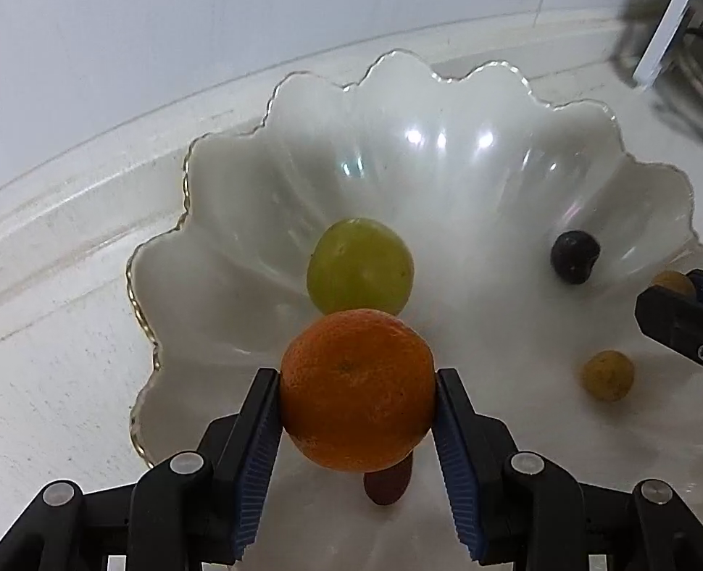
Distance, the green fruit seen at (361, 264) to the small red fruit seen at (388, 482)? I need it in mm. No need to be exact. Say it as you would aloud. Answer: Ninety-one millimetres.
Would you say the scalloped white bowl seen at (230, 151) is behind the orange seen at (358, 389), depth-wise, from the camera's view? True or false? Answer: True.
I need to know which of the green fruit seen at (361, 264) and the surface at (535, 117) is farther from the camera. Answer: The surface at (535, 117).
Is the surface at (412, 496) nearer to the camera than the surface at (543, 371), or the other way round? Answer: The surface at (412, 496).
